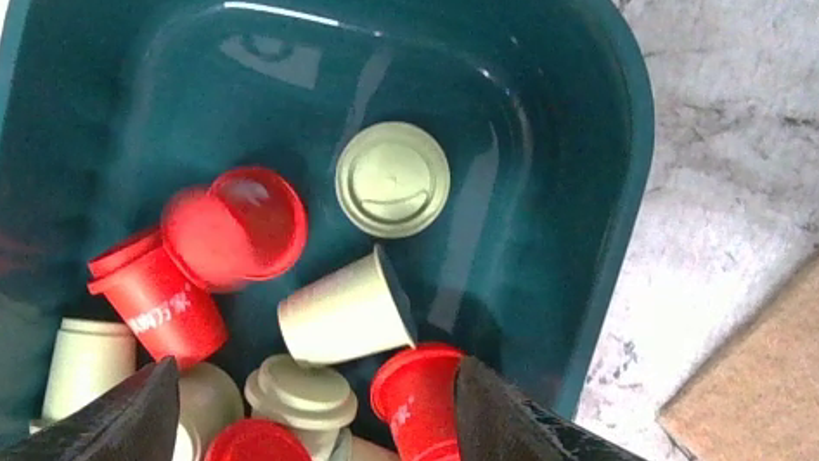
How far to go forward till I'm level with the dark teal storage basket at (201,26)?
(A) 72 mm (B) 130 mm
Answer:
(B) 130 mm
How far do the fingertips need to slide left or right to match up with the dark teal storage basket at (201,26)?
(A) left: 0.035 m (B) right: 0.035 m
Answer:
(A) left: 0.035 m
